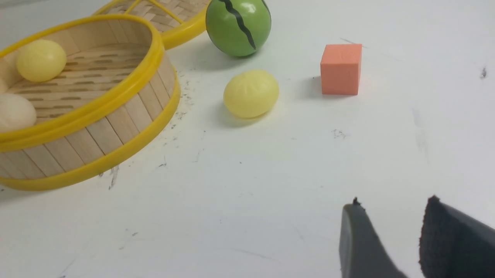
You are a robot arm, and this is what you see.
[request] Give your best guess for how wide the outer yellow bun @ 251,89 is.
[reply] Roughly 5.1 centimeters.
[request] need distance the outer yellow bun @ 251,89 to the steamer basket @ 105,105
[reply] Roughly 12.4 centimeters.
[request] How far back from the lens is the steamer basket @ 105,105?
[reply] Roughly 29.5 centimeters.
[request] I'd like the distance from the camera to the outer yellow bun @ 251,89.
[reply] Roughly 31.0 centimeters.
